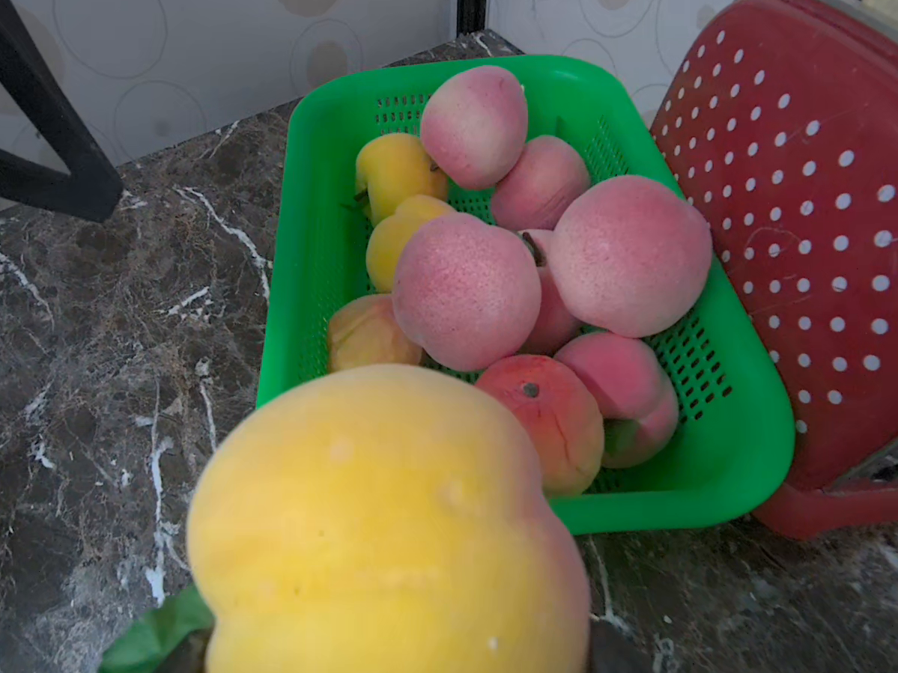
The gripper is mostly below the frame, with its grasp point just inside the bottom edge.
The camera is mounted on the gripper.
(1) Where does the red white-dotted toaster at (849, 230) sit, left or right, with respect to the gripper?
Solution: Right
(2) How far does the yellow peach at (383, 579) lie from the point of view of this shot?
Solution: 7.4 cm
(3) How far do I need to slide sideways to line up with the green basket at (762, 424)?
Solution: 17.3 cm right
(4) What lateral correction lines the TCP up with the yellow peach at (383, 579)?
Solution: 0.3 cm left
